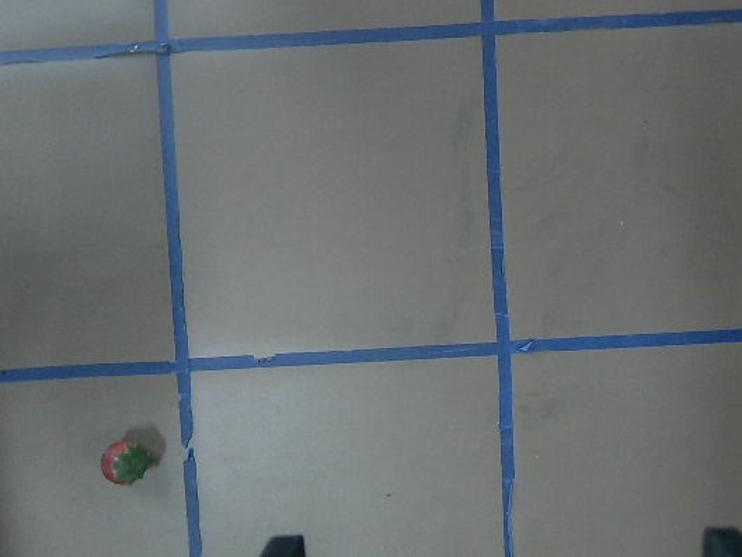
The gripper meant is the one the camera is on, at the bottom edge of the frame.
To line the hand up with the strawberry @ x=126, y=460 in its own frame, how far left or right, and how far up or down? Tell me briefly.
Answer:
The gripper should go 24.9cm to the left and 8.1cm down.
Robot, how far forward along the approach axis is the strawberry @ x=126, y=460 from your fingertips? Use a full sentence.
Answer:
Only counting the approach direction, the strawberry @ x=126, y=460 is forward of the fingertip plane by 29.9cm.
